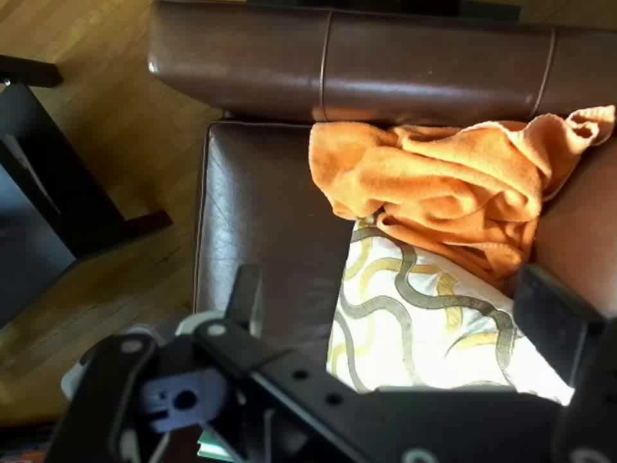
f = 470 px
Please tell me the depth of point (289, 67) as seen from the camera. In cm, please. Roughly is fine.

62 cm

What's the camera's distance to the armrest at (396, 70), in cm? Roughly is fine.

60 cm

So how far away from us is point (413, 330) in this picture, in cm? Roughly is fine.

64 cm

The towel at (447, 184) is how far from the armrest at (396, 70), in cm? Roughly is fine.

17 cm

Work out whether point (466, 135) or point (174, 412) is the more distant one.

point (466, 135)

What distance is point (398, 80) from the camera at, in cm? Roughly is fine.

61 cm

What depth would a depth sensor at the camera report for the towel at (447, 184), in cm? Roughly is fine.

65 cm

